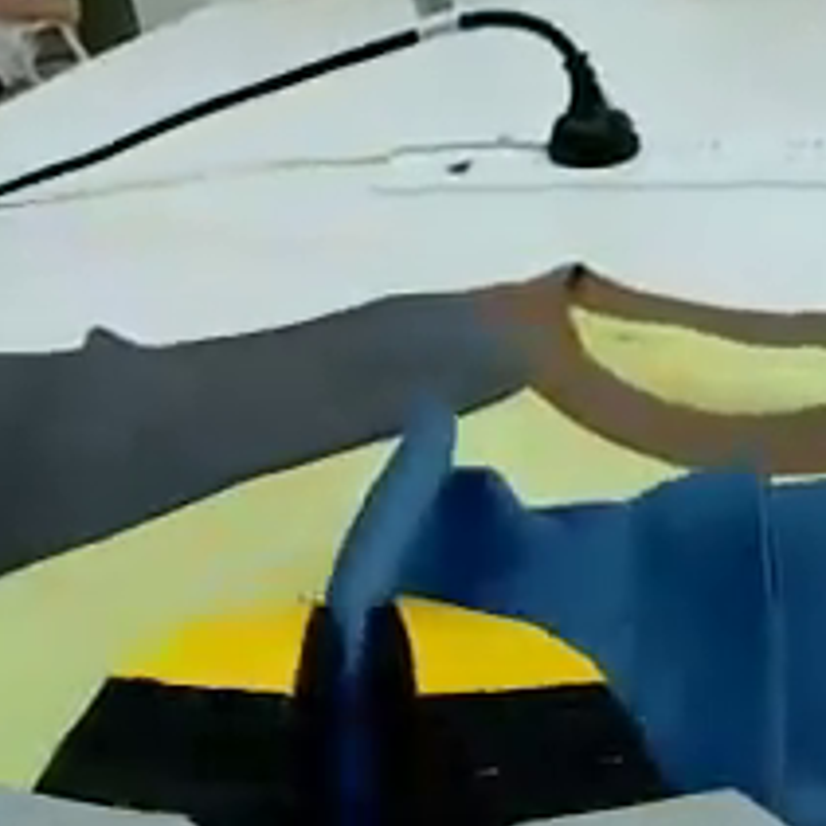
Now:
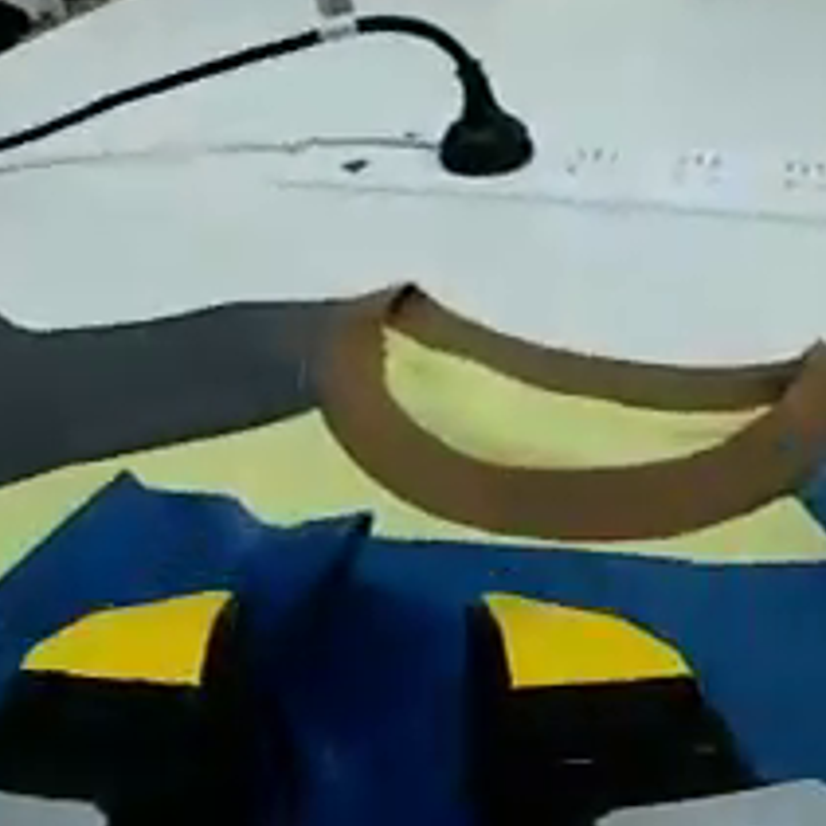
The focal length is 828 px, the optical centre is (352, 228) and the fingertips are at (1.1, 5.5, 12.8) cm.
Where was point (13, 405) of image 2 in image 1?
[159, 421]
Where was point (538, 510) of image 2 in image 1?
[786, 449]
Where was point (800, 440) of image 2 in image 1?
out of view
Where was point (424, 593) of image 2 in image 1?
[717, 533]
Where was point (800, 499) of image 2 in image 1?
out of view
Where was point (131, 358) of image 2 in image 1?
[290, 360]
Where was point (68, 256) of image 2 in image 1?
[154, 276]
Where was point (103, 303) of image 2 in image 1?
[219, 316]
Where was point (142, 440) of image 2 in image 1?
[334, 442]
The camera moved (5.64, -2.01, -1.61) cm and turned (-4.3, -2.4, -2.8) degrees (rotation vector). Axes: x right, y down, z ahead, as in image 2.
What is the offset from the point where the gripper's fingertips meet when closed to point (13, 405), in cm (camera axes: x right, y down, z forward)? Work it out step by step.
In image 1: (159, 421)
Lens distortion: too large to triangulate
Depth ≈ 22.6 cm
Right of the camera ≈ -10.0 cm
Down from the camera ≈ 5.2 cm
Offset = (right, down, depth) - fingertips = (-10.0, 5.2, 22.6) - (1.1, 5.5, 12.8) = (-11.1, -0.3, 9.8) cm
Between the fingers? no
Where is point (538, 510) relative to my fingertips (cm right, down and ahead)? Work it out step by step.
In image 1: (786, 449)
Lens distortion: too large to triangulate
Depth ≈ 16.3 cm
Right of the camera ≈ 3.9 cm
Down from the camera ≈ 5.9 cm
Offset = (right, down, depth) - fingertips = (3.9, 5.9, 16.3) - (1.1, 5.5, 12.8) = (2.8, 0.4, 3.5) cm
Between the fingers? no
